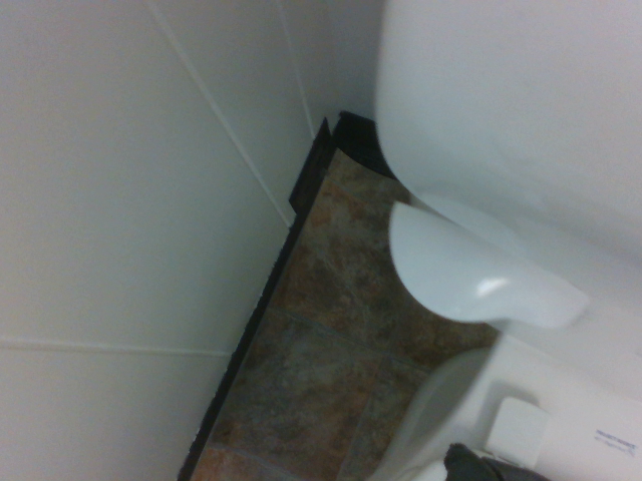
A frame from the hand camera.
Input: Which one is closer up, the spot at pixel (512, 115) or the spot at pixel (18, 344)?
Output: The spot at pixel (512, 115)
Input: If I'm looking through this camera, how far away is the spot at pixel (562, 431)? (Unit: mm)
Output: About 471 mm
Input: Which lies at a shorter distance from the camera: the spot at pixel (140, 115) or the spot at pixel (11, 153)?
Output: The spot at pixel (11, 153)
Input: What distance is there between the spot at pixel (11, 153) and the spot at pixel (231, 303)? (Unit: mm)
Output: About 430 mm
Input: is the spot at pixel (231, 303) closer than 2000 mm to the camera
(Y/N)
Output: Y
